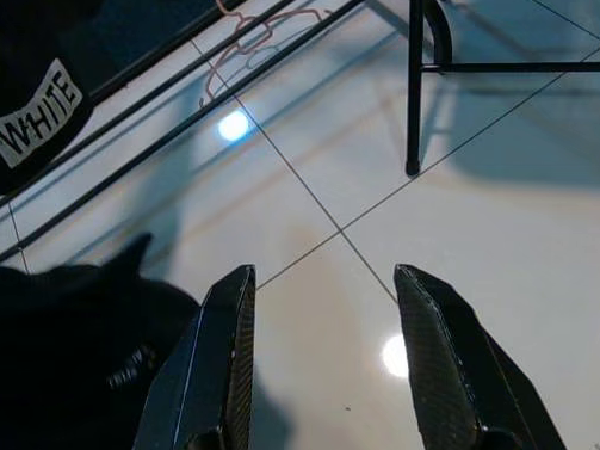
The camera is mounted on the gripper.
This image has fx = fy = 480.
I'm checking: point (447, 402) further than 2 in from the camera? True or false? True.
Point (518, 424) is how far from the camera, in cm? ~6.9 cm.
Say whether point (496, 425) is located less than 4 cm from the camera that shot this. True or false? False.
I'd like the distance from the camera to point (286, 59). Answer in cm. ~104.3 cm.
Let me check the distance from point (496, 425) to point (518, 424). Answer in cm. ~0.3 cm.
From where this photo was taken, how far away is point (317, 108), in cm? ~97.2 cm.
